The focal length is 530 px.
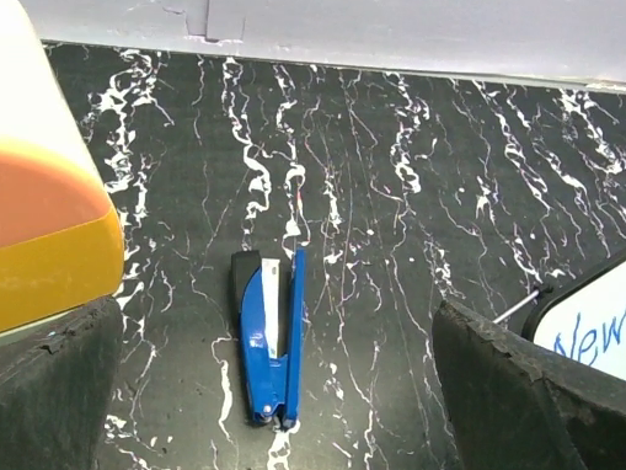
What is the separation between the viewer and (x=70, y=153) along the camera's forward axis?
249mm

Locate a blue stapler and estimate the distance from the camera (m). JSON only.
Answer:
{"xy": [271, 335], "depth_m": 0.420}

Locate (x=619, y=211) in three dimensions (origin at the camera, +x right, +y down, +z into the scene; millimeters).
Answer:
(363, -28, 648)

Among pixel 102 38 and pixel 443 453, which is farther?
pixel 102 38

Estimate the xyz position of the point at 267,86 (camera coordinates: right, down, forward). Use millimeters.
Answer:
(-54, -174, 628)

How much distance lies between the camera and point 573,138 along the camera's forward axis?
0.710 m

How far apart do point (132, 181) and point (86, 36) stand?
224 mm

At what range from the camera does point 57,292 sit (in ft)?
0.979

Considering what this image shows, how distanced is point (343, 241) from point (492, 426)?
41.7 centimetres

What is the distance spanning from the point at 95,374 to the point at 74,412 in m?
0.013

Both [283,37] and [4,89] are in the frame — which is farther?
[283,37]

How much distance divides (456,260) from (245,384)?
253 mm

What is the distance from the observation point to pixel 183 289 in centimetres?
45.2

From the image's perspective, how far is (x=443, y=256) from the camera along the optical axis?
54.2 cm

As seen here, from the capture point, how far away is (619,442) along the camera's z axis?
68 millimetres

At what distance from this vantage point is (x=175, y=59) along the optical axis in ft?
2.032

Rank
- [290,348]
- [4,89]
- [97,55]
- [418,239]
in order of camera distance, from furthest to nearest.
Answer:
[97,55] → [418,239] → [290,348] → [4,89]

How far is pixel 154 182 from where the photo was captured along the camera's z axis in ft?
1.671
